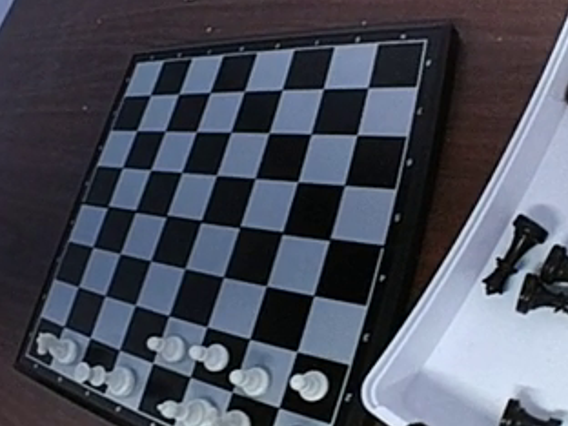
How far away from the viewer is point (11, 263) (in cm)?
51.7

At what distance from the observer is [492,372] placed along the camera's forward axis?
283mm

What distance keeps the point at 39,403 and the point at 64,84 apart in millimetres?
315

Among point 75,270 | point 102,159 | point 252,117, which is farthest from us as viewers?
point 102,159

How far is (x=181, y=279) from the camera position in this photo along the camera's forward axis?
0.386m

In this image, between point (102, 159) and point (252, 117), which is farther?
point (102, 159)

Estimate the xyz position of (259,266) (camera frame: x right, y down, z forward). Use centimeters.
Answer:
(-1.4, 3.1, 36.0)

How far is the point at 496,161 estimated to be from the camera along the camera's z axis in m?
0.325

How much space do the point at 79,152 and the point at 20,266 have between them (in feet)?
0.378

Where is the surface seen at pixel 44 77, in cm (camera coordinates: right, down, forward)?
(-25.3, -14.2, 60.8)

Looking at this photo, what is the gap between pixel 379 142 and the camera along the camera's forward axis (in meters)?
0.350

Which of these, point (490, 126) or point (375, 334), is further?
point (490, 126)

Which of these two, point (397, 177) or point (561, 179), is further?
point (397, 177)

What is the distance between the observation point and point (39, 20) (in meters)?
0.673

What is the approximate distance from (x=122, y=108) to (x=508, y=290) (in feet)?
1.091

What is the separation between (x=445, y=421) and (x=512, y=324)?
0.056 meters

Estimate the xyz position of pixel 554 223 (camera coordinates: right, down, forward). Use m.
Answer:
(0.136, 0.008, 0.293)

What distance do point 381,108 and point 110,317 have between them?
8.81 inches

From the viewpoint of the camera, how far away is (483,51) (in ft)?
1.154

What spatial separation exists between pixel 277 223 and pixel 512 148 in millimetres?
145

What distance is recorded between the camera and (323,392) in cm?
30.7

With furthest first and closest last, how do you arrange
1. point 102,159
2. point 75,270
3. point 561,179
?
point 102,159, point 75,270, point 561,179

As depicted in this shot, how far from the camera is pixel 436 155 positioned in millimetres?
338
